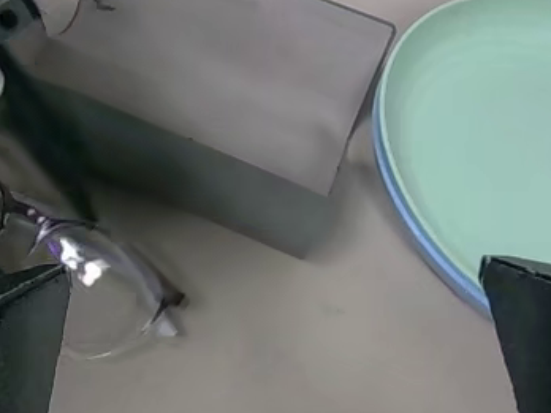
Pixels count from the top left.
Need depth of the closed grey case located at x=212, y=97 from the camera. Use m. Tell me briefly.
Somewhere near 0.242 metres.
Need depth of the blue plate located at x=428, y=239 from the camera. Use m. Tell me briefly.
Somewhere near 0.228 metres.
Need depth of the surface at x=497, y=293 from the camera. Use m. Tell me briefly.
Somewhere near 0.102 metres.
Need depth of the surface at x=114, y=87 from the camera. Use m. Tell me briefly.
Somewhere near 0.235 metres.
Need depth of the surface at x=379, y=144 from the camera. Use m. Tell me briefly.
Somewhere near 0.239 metres.
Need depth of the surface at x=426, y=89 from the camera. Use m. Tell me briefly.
Somewhere near 0.270 metres.
